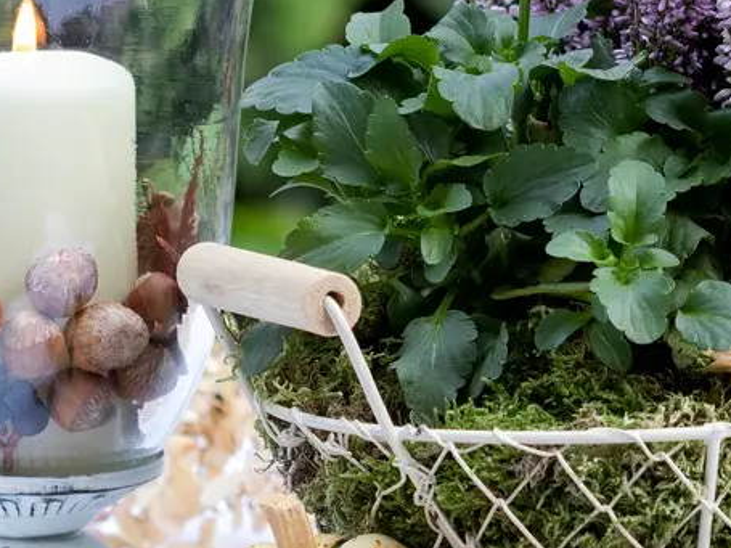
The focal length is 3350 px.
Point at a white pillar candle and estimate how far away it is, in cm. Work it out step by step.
Position in the image: (29, 167)
Edge pixels: (4, 304), (29, 0)
Apparent size = sqrt((29 - 4)^2 + (304 - 0)^2) = 305 px
Physical size ≈ 7.6 cm
Depth = focal length * physical size / apparent size = 3350 * 7.6 / 305 = 83.5 cm
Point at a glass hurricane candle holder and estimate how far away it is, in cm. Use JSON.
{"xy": [21, 206], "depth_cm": 83.4}
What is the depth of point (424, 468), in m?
0.795
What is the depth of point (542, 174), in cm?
80.3
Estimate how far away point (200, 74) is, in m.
0.866
